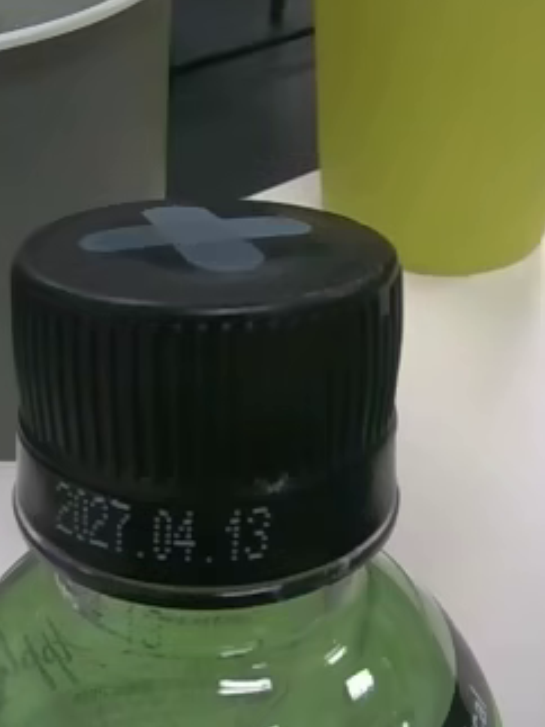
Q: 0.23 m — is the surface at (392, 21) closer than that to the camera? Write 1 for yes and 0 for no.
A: 0
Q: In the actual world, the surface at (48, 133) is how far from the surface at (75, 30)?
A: ~0.039 m
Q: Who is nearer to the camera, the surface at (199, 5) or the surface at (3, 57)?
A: the surface at (3, 57)
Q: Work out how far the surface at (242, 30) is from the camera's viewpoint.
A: ~2.674 m
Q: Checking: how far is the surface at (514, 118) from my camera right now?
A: ~0.512 m
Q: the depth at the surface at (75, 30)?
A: ~0.316 m
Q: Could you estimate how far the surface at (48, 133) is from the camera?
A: ~0.335 m
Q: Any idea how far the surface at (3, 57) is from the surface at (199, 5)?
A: ~2.706 m
